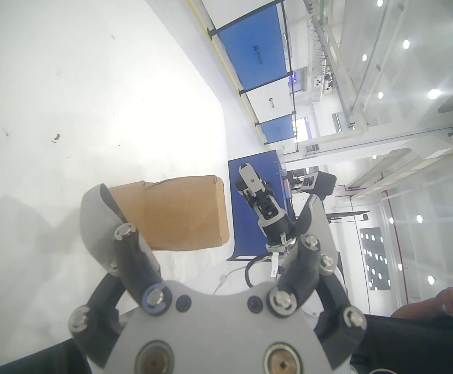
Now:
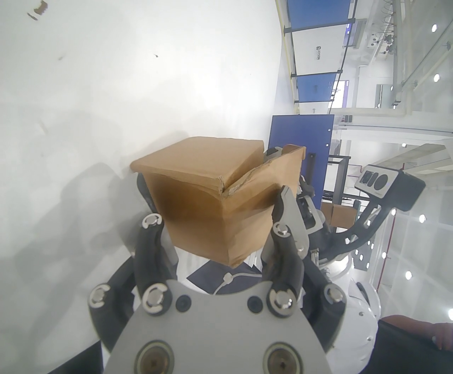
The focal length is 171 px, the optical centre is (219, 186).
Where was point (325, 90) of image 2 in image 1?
[288, 129]
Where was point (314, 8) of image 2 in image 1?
[258, 71]
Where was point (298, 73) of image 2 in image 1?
[260, 121]
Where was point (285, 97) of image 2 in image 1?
[254, 142]
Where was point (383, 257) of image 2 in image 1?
[400, 269]
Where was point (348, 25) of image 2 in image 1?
[288, 77]
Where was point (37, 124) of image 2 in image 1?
[54, 188]
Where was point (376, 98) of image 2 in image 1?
[335, 125]
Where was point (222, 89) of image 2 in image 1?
[169, 152]
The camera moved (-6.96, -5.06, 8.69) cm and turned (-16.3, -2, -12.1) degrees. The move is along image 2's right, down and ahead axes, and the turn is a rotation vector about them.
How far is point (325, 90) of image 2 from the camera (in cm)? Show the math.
Same point in image 1: (288, 129)
Lens distortion: small
Corrected for the turn = (288, 129) rotated by (16.3, 2, 12.1) degrees = (323, 87)
Shift in y = 87 - 90 = -3 px, too small to triangulate
Depth by eye ≈ 401.1 cm
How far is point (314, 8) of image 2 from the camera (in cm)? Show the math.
Same point in image 1: (258, 71)
Lens distortion: too large to triangulate
Depth by eye ≈ 232.1 cm
